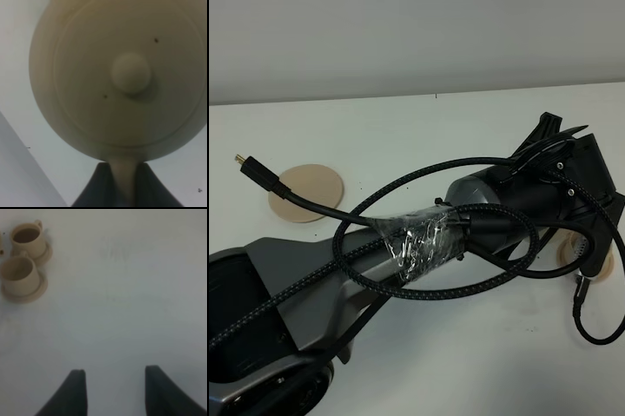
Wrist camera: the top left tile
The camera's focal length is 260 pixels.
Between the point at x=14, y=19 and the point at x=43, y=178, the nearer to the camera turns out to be the point at x=14, y=19.
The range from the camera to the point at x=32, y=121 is 33.8 centimeters.
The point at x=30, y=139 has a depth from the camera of 35.9 centimeters.
